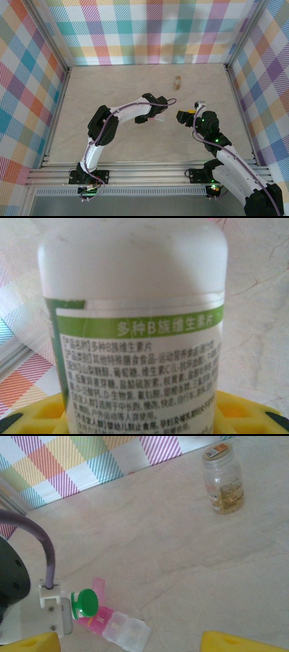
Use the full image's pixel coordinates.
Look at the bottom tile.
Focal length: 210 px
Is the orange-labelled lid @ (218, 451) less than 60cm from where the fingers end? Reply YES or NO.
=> YES.
